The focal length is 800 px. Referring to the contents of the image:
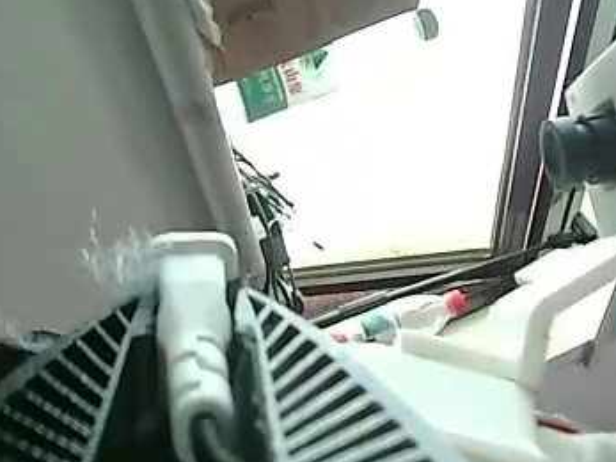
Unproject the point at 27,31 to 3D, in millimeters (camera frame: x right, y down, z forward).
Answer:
(-173, -123, 475)

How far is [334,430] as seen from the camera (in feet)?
0.323

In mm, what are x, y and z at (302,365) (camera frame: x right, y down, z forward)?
(-1, 18, 110)

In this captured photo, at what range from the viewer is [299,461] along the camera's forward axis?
0.308 ft

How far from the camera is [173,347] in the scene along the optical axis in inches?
4.60

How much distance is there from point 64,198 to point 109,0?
0.198m

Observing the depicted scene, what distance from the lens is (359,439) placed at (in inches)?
3.82

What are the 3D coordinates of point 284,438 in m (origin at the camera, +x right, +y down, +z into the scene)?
(-0.003, 0.025, 0.097)

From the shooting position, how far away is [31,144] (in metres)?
0.558

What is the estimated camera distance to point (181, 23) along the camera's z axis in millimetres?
501

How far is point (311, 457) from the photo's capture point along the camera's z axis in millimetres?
94

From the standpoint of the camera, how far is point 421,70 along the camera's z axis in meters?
1.398

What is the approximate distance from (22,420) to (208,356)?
29 mm

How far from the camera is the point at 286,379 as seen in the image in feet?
0.352
